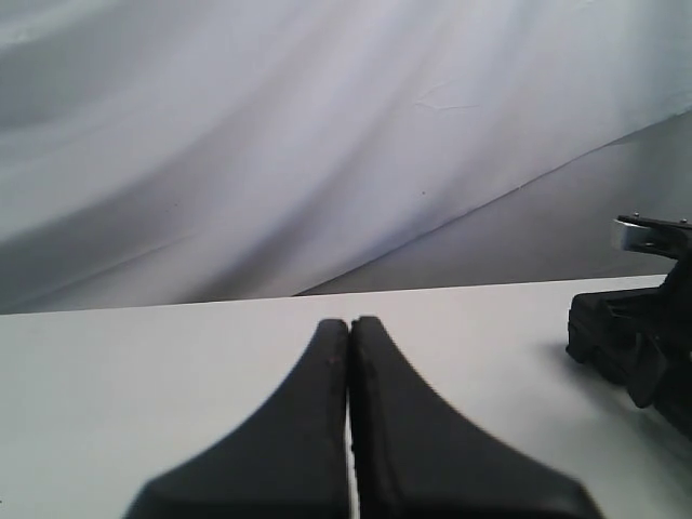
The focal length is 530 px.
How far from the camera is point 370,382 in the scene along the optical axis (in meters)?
0.087

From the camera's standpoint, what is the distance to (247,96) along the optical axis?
35.07 inches

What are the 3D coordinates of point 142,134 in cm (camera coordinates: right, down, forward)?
(-33.8, -16.9, 89.6)

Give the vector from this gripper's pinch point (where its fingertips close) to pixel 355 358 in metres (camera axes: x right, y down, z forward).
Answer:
(0.000, -0.009, -0.022)

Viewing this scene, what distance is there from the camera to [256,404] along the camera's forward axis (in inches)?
19.35

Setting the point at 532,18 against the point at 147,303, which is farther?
the point at 147,303

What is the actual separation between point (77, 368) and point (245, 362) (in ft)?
0.597

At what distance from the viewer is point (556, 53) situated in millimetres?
913

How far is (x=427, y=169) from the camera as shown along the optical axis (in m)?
0.954

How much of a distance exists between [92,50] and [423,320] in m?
0.674

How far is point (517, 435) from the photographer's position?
0.438 meters

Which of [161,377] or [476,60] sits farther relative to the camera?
[476,60]

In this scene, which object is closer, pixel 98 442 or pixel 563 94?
pixel 98 442

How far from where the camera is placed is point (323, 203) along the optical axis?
3.136ft

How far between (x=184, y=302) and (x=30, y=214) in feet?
0.974

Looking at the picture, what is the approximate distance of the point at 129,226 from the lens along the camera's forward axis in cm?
93.8

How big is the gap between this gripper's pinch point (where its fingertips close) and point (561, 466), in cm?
35.6

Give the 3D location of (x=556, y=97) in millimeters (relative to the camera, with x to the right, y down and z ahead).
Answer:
(370, -240, 935)

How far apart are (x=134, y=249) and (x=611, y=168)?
87.5cm

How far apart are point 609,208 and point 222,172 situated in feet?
2.352

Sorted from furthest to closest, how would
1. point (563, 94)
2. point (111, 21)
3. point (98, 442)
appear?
1. point (563, 94)
2. point (111, 21)
3. point (98, 442)

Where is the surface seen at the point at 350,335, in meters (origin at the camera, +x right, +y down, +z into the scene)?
(0.001, 0.020, 0.106)

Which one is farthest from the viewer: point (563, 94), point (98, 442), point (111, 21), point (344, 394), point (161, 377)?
point (563, 94)

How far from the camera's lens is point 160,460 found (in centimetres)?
43.3

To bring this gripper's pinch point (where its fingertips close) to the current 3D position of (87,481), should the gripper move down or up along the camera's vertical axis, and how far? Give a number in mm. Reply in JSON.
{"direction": "down", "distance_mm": 159}

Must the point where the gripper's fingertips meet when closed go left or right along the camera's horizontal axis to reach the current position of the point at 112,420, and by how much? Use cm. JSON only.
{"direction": "left", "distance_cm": 21.1}

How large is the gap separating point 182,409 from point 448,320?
306 mm
